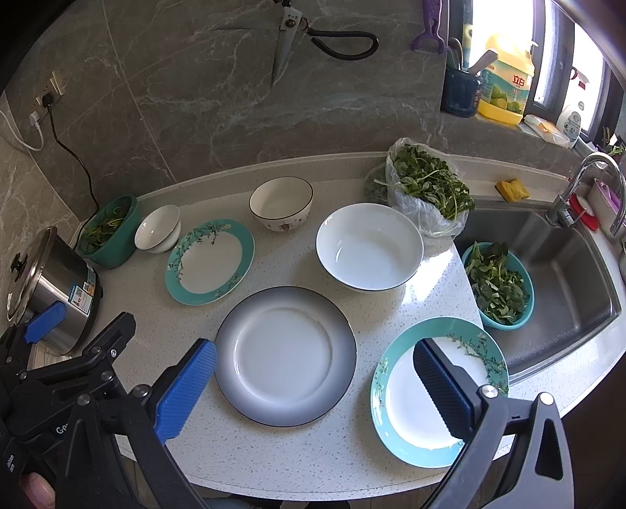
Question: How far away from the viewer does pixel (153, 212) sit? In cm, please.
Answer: In camera coordinates, pixel (153, 212) has a depth of 43.5 cm.

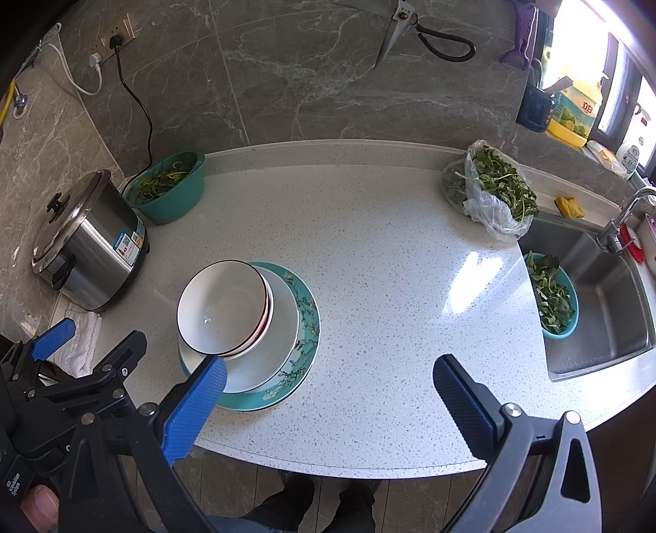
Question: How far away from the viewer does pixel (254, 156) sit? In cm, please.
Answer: In camera coordinates, pixel (254, 156) has a depth of 51.3 cm.

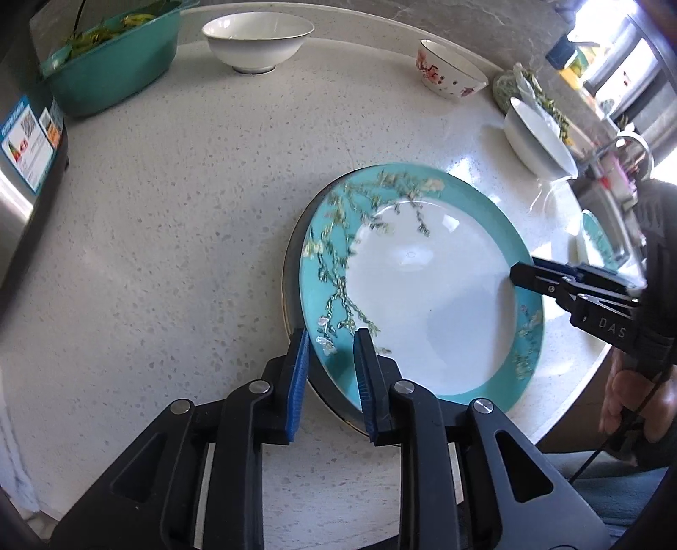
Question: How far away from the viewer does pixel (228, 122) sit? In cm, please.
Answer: In camera coordinates, pixel (228, 122) has a depth of 19.3 cm.

